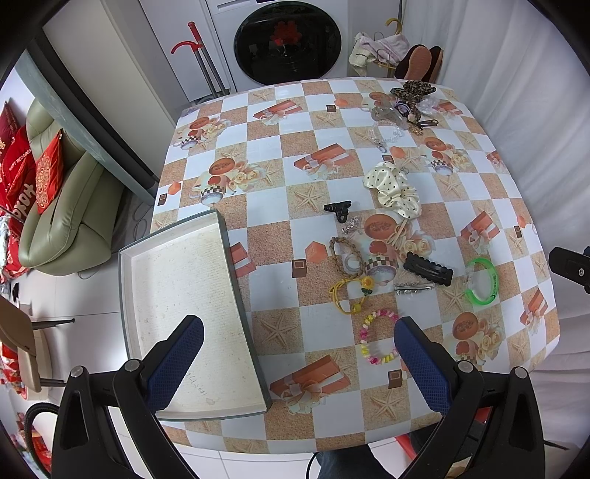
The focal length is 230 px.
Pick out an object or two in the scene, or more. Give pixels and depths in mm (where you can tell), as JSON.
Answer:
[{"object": "green sofa", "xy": [66, 217]}, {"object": "pastel bead bracelet", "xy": [379, 336]}, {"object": "empty grey tray", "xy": [184, 291], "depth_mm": 314}, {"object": "braided band", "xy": [341, 254]}, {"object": "flower", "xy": [350, 295], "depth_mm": 296}, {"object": "washing machine", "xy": [288, 41]}]

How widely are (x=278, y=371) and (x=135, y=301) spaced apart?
271mm

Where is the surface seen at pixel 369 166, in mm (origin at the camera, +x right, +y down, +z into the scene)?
(123, -148, 360)

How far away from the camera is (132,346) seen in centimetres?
28.0

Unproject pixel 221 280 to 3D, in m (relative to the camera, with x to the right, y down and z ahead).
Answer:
(-0.112, 0.042, 0.317)

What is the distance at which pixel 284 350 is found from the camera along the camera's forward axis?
0.28 m

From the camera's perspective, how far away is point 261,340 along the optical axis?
0.29 m

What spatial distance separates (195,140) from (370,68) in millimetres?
851

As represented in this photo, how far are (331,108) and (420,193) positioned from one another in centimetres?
26.0

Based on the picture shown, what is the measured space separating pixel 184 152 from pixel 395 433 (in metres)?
0.64

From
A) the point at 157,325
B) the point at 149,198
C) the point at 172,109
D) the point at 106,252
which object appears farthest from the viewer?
the point at 149,198

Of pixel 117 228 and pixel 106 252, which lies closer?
pixel 106 252

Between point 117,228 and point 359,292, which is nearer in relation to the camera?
point 359,292

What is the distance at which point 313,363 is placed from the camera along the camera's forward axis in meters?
0.27

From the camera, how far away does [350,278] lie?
0.30 meters

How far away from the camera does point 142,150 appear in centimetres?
81.9

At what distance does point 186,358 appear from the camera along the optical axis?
0.09 meters

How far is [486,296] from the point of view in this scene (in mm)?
268
